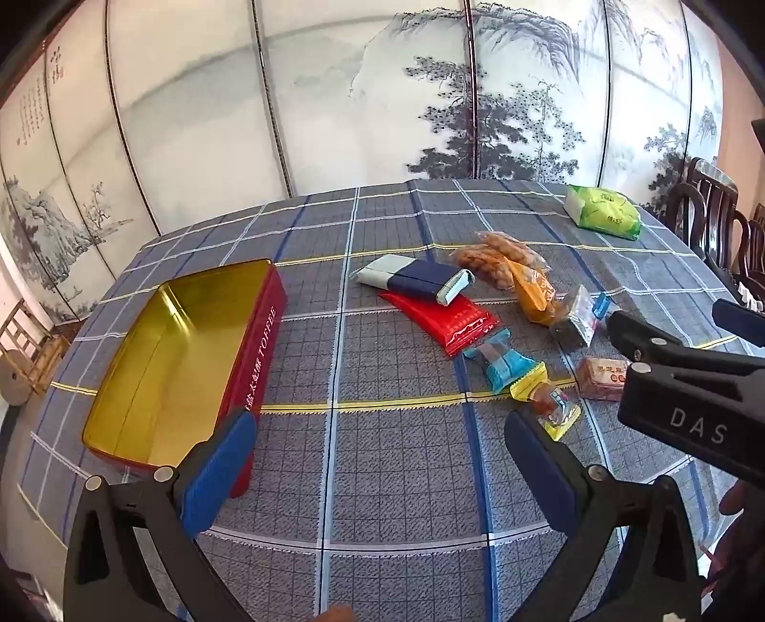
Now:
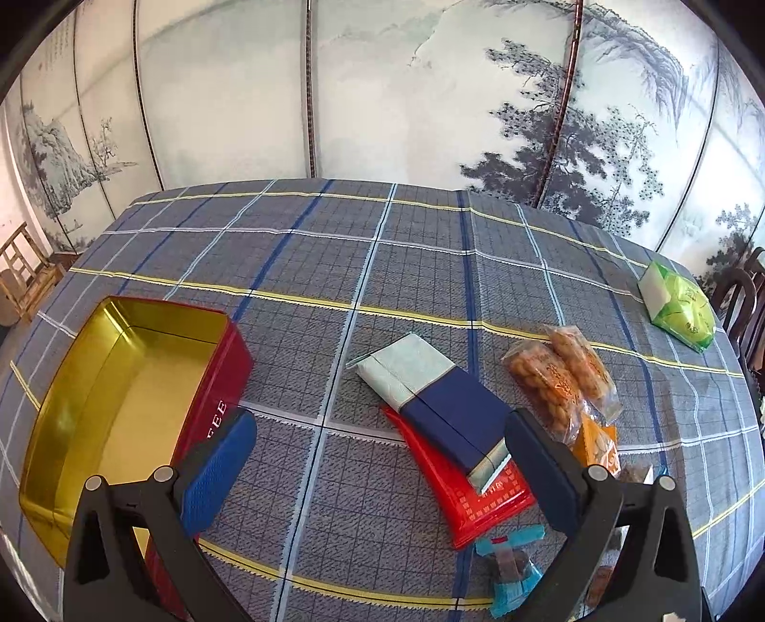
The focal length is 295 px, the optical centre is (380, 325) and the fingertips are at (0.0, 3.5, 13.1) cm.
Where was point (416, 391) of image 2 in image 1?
[394, 272]
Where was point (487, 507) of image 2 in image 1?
[461, 322]
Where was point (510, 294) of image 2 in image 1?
[453, 229]
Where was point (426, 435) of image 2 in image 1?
[406, 290]
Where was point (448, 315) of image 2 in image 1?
[411, 246]
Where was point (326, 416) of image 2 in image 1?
[343, 307]
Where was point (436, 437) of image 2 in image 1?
[412, 287]
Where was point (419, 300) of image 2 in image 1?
[389, 243]
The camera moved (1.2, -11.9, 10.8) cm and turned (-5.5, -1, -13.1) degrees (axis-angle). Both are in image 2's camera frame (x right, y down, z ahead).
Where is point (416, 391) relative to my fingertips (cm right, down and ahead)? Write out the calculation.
Match in image 1: (394, 272)
Lens distortion: small
Without the rotation = (394, 272) rotated by (5.5, 1, 13.1) degrees = (415, 248)
Parallax in y = 248 - 391 = -143 px
Pixels from centre = 248 - 325 = -77 px
Depth = (focal length * move down - pixels from centre * move ahead) / parallax = (295 * (-11.9) - (-77) * 10.8) / (-143) = (-3510.5 - (-831.6)) / (-143) = -2678.9 / (-143) = 18.7 cm
Right of the camera = (x - centre x) * depth / focal length = (416 - 380) * 18.7 / 295 = 2.3 cm
Down from the camera = (y - centre y) * depth / focal length = (391 - 325) * 18.7 / 295 = 4.2 cm
Offset = (right, down, depth) - fingertips = (2.3, 4.2, 18.7) - (0.0, 3.5, 13.1) = (2.3, 0.7, 5.6) cm
Would the fingertips close on that exact spot? no
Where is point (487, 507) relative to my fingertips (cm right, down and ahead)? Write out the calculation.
Match in image 1: (461, 322)
Lens distortion: too large to triangulate
Depth: about 14.5 cm
Right of the camera: about 6.5 cm
Down from the camera: about 11.0 cm
Offset = (right, down, depth) - fingertips = (6.5, 11.0, 14.5) - (0.0, 3.5, 13.1) = (6.5, 7.5, 1.4) cm
Would the fingertips close on that exact spot? no
